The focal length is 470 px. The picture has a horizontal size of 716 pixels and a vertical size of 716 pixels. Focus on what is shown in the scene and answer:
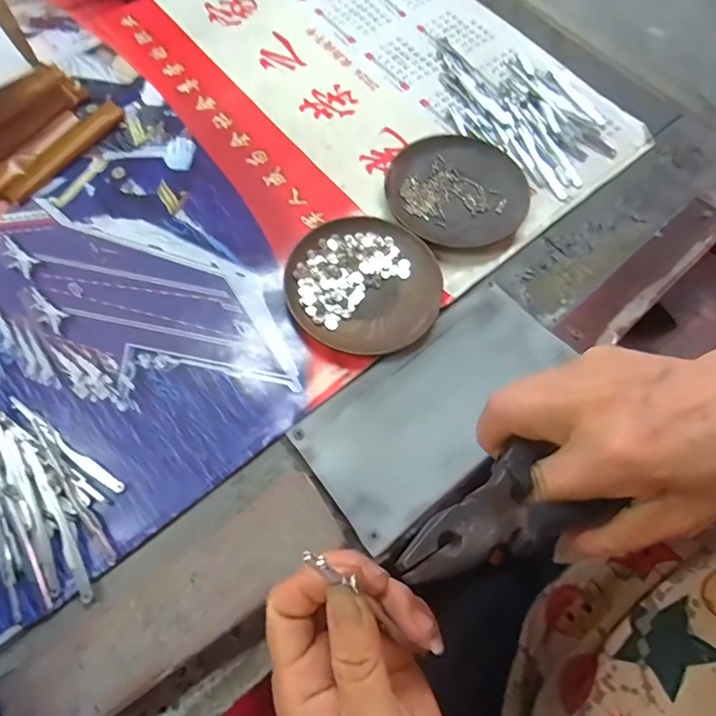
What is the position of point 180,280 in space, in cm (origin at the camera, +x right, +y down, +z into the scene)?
(-13.8, -6.0, 35.4)

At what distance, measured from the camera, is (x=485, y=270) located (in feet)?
1.234

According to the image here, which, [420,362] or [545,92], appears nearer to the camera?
[420,362]

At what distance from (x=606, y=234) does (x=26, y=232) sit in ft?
1.570

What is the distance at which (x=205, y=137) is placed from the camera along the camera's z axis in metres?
0.407

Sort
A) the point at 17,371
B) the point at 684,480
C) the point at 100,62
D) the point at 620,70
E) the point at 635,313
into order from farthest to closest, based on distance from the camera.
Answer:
the point at 620,70
the point at 100,62
the point at 635,313
the point at 17,371
the point at 684,480

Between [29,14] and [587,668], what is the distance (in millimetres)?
742

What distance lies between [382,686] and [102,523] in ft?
0.634

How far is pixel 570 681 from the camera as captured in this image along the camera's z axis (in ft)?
1.086

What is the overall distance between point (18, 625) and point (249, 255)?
27.7 centimetres

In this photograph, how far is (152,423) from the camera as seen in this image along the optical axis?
1.029 ft

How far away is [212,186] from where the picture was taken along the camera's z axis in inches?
15.33

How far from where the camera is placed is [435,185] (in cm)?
39.9

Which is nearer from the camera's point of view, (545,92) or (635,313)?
(635,313)

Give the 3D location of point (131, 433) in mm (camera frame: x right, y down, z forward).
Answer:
(-153, 51, 310)

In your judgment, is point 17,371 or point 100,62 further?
point 100,62

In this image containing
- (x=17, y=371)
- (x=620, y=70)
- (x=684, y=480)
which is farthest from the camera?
(x=620, y=70)

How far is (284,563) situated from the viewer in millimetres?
266

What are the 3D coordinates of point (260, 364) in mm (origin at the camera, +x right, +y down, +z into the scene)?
(-71, 4, 334)

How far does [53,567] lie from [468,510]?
24.5 cm

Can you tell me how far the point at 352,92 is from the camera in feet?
1.449

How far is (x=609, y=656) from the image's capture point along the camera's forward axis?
307 mm

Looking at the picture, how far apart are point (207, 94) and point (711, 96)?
19.48 inches
